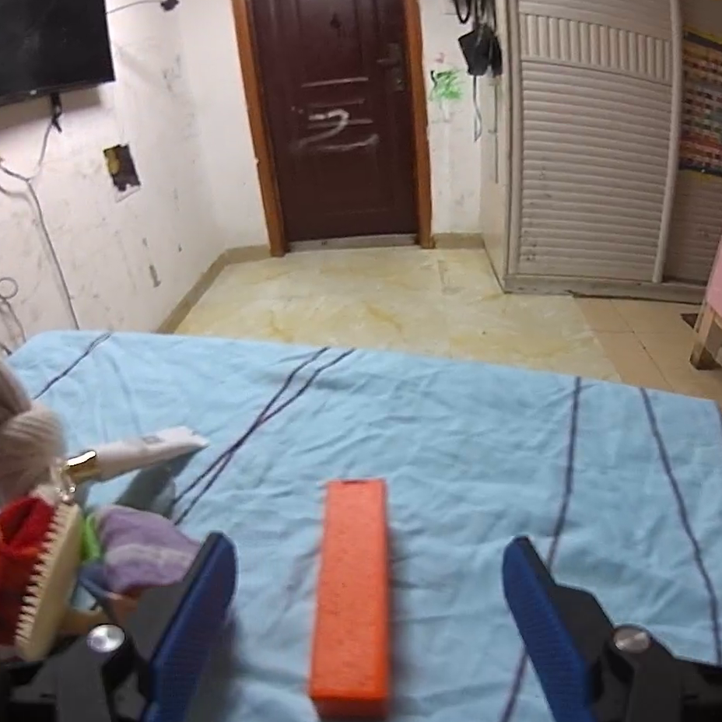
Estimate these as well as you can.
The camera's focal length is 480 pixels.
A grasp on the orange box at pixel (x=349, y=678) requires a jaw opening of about 1 inch.
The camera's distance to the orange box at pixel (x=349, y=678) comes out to 5 inches.
